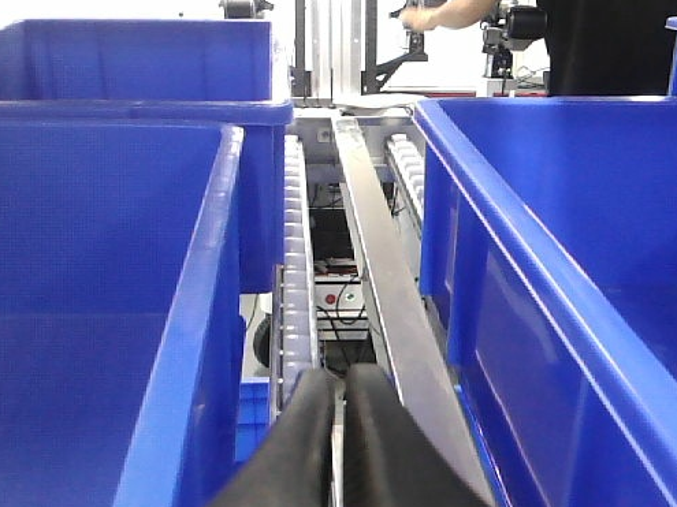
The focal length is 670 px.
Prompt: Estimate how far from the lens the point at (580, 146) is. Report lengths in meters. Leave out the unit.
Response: 0.551

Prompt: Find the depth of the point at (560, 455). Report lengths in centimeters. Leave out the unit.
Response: 29.7

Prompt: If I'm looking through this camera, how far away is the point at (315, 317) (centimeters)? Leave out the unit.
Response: 55.7

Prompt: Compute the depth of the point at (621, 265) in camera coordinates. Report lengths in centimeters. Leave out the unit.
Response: 60.3

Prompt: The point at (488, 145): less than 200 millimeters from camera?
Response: nope

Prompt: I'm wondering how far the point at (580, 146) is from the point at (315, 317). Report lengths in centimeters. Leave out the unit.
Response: 25.9

